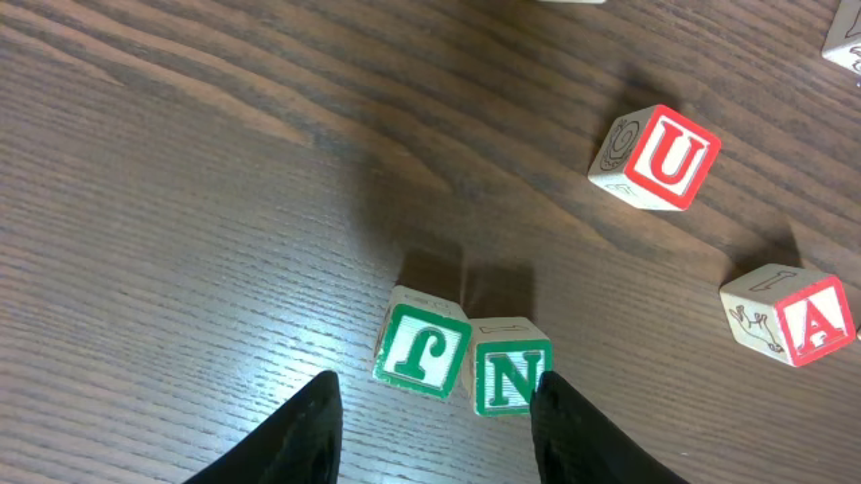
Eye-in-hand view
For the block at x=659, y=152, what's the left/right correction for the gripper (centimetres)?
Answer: The lateral move that lines the hand up with the block at x=659, y=152 is 8.4 centimetres to the right.
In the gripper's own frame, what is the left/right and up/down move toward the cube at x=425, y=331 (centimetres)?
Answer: The sideways and vertical offset from the gripper's axis to the cube at x=425, y=331 is 0.2 centimetres to the left and 2.5 centimetres down.
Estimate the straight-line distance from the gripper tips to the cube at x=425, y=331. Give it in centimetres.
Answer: The gap from the gripper tips to the cube at x=425, y=331 is around 6.2 centimetres.
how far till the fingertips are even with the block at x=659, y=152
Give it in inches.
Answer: Along the tool axis, the block at x=659, y=152 sits beyond the tool tip by 3.5 inches.
